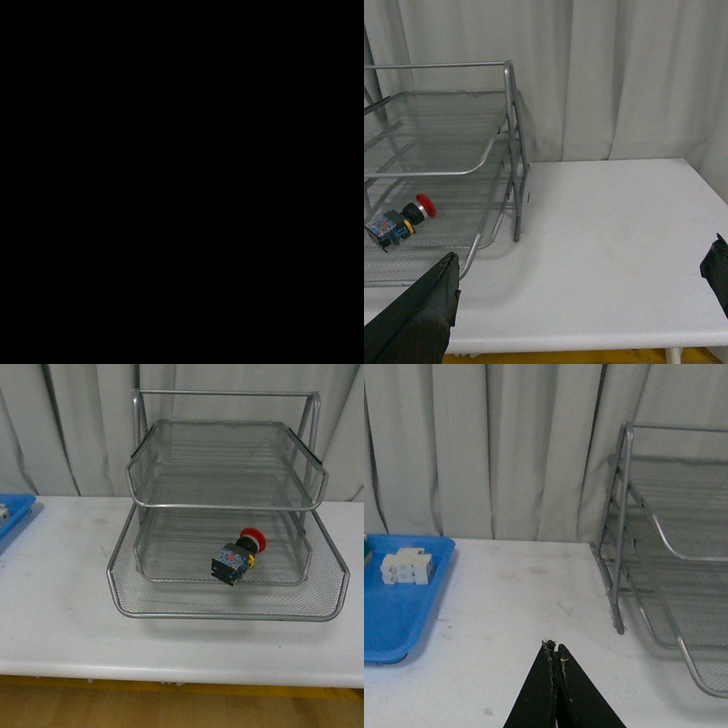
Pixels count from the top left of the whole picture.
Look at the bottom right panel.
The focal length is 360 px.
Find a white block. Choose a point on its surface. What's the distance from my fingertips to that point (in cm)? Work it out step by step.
Where the fingertips would meet: pixel (546, 643), depth ≈ 10.2 cm
White block: pixel (406, 567), depth ≈ 57.9 cm
Forward = object depth − fingertip depth = 57.9 − 10.2 = 47.7 cm
Right of the fingertips ≈ -18.5 cm
Down from the fingertips ≈ -2.2 cm
Total distance = √(forward² + right² + down²) = √(47.7² + (-18.5)² + (-2.2)²) = 51.2 cm
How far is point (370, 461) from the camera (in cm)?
64.6
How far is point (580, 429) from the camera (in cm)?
59.9
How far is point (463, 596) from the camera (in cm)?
57.2
